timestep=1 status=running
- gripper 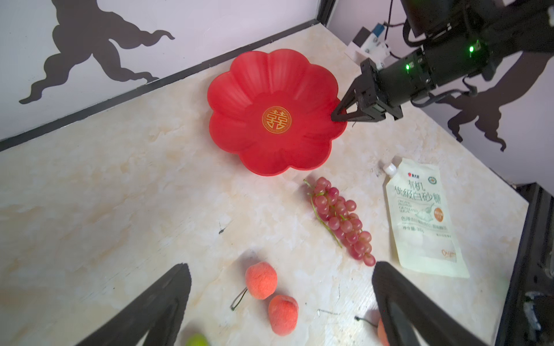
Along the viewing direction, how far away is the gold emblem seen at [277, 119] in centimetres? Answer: 39.8 cm
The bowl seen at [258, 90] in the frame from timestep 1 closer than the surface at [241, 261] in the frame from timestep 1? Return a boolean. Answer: false
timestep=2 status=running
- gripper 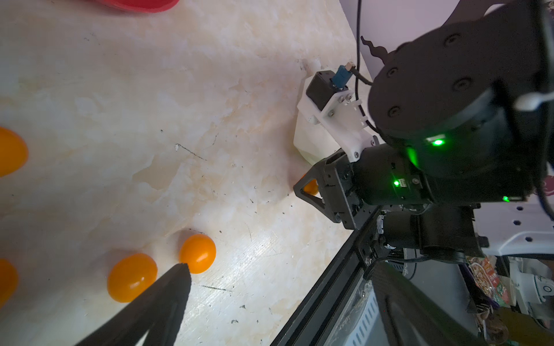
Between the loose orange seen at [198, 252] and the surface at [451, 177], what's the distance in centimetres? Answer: 20.3 cm
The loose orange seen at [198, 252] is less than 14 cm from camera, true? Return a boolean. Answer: false
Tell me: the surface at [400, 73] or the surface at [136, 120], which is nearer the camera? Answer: the surface at [400, 73]
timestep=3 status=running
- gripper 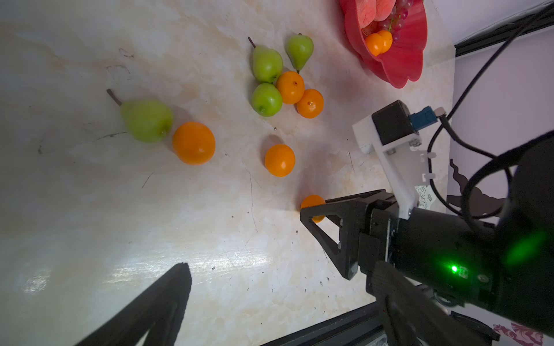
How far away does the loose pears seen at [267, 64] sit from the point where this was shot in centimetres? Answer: 19.0 cm
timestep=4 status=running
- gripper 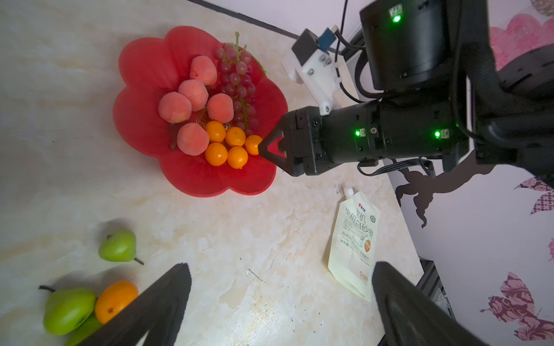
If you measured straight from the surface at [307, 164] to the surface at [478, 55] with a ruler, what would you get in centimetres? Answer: 13.9 cm
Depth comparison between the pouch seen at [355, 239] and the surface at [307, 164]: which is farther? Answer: the pouch seen at [355, 239]
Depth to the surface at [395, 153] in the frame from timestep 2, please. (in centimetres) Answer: 16.8 cm
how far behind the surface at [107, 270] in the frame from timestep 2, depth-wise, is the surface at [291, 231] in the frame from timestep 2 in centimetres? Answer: 11.4 cm
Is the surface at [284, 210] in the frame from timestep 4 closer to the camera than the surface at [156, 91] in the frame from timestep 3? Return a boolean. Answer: false
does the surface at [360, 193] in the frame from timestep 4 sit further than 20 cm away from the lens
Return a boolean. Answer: true
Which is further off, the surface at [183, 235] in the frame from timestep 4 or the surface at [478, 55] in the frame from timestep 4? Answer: the surface at [183, 235] in the frame from timestep 4
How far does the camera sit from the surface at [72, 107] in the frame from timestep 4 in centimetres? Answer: 22.6 cm
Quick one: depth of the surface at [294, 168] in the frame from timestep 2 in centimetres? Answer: 30.0 cm
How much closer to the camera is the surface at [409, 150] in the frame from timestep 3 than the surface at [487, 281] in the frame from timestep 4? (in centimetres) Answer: 35.9 cm
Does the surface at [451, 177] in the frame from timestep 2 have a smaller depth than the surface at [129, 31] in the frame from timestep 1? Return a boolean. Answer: true
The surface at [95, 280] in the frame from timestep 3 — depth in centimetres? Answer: 13.8 cm
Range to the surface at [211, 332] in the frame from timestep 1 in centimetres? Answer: 24.6 cm
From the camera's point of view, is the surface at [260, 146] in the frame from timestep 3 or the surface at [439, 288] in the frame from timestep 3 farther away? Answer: the surface at [260, 146] in the frame from timestep 3
